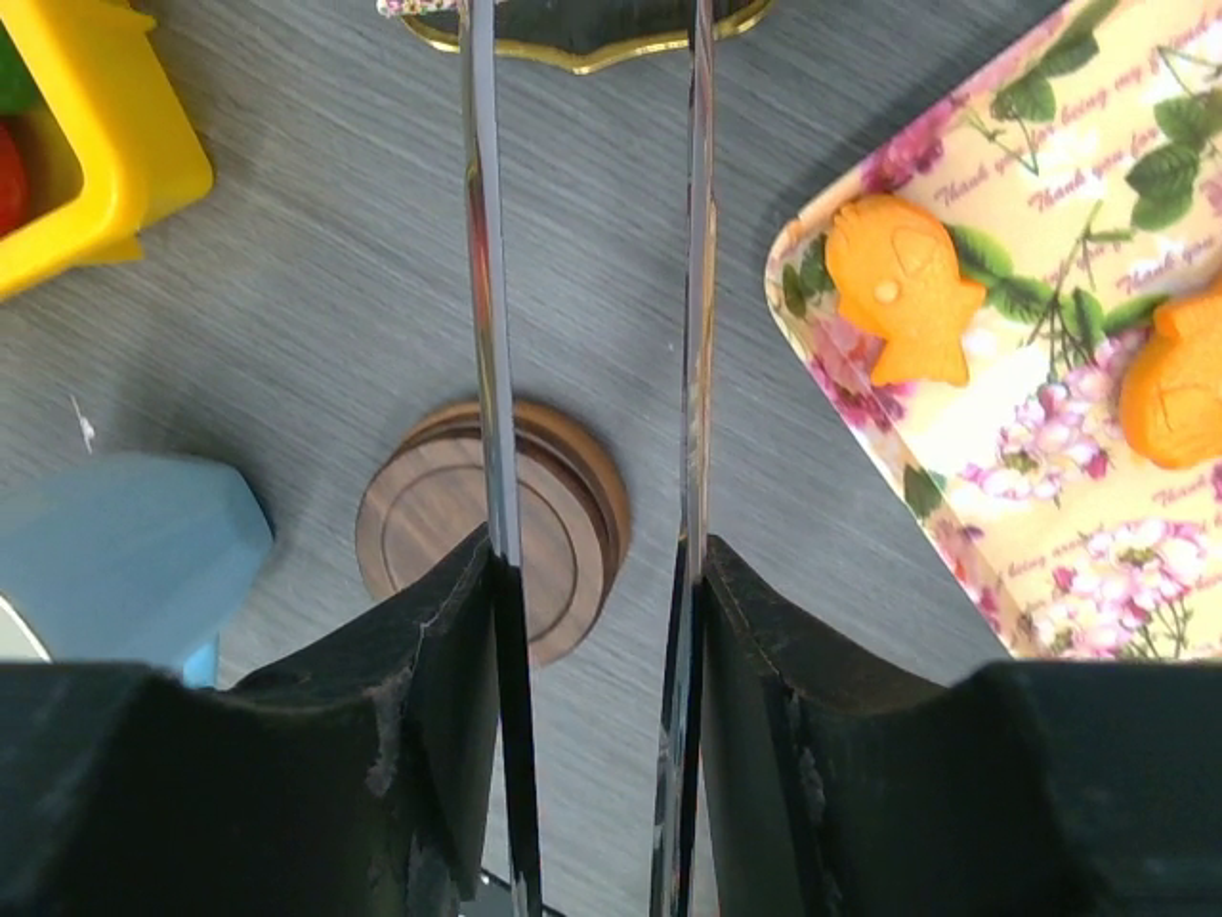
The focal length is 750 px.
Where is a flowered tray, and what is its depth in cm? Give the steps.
Location: (1066, 167)
Edge pixels: (993, 62), (993, 627)
Span in pixels = 627 - 62 = 565 px
Actual span ≈ 16.9 cm
Depth = focal length × actual span / span in pixels = 750 × 16.9 / 565 = 22.4 cm
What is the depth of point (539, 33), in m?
0.208
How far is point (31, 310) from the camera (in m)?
0.287
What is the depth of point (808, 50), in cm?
21.5
